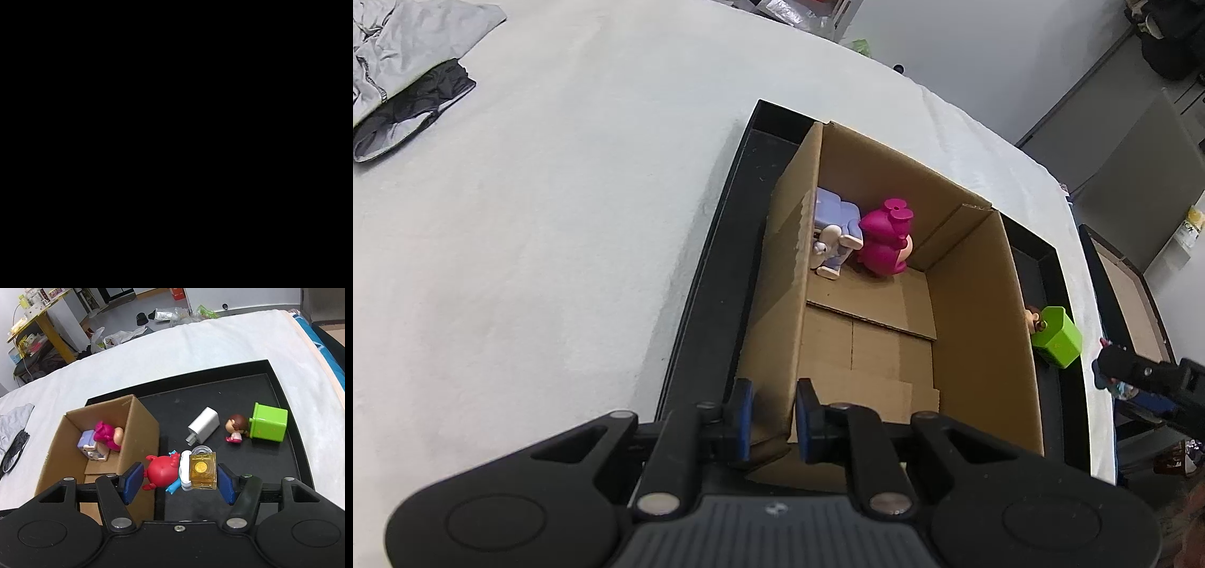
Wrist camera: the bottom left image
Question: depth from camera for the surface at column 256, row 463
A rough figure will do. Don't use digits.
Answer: ten inches

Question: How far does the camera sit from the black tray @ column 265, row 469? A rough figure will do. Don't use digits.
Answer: ten inches

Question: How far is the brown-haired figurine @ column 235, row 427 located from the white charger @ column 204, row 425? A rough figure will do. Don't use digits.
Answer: two inches

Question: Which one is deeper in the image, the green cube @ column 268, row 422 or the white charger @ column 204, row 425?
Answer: the white charger

